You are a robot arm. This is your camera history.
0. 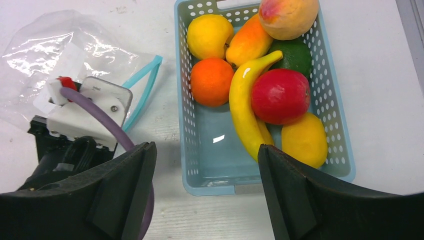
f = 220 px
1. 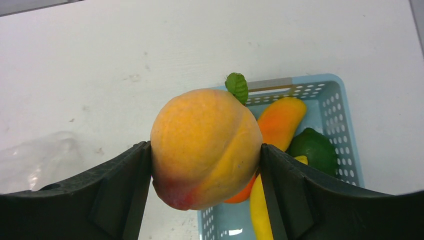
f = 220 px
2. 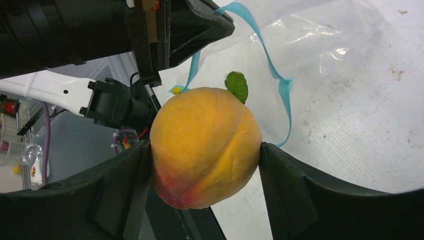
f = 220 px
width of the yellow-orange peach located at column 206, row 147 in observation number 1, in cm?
The breadth of the yellow-orange peach located at column 206, row 147 in observation number 1 is about 6.8 centimeters.
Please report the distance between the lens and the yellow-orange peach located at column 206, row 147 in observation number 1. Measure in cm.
The z-distance from the camera to the yellow-orange peach located at column 206, row 147 in observation number 1 is 11.9 centimeters.
